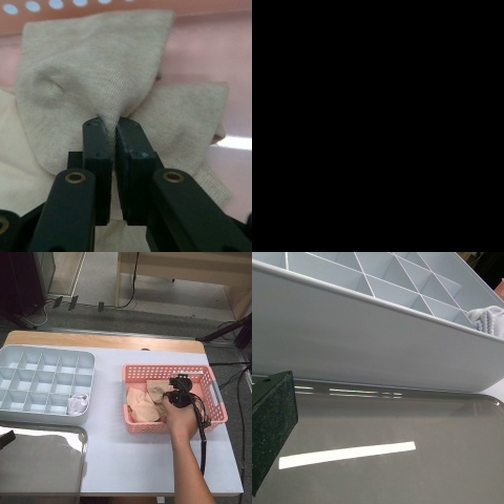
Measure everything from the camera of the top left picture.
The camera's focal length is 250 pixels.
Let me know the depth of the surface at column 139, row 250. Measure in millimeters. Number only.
118
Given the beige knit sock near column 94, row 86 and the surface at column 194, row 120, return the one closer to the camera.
beige knit sock near column 94, row 86
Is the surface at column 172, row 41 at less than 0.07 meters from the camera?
nope
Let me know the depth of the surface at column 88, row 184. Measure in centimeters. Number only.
6.8
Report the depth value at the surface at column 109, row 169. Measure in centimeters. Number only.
7.8
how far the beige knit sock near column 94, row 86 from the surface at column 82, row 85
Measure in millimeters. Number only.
5
